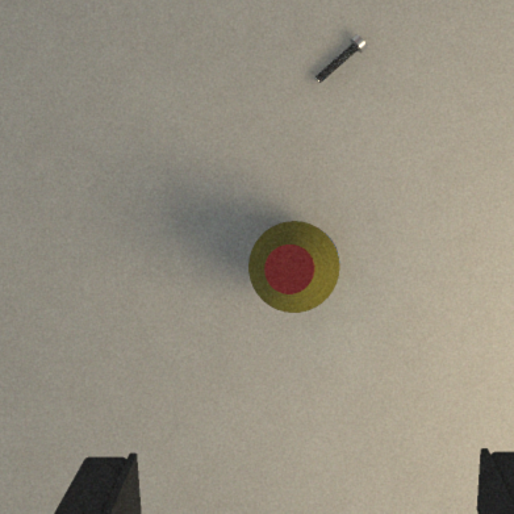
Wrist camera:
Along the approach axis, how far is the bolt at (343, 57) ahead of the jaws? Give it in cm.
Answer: About 39.9 cm.
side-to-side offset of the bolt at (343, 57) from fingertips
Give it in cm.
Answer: Right: 3.0 cm.
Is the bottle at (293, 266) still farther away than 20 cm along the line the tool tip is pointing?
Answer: Yes.
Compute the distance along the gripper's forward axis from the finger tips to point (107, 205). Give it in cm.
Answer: About 38.4 cm.
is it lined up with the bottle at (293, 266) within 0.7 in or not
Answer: No.
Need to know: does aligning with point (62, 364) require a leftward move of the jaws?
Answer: Yes.
